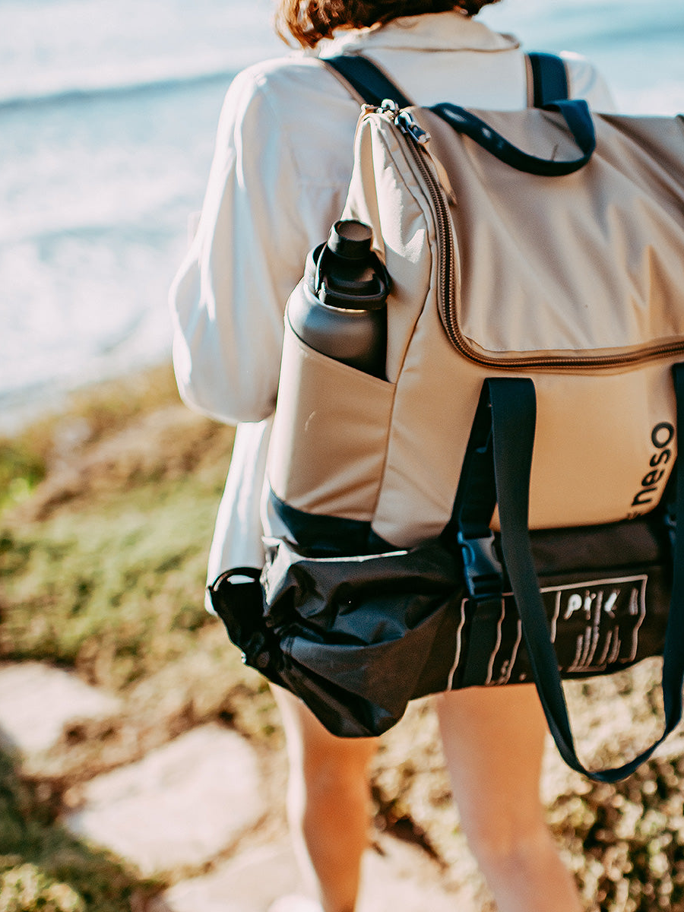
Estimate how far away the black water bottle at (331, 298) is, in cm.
85.5
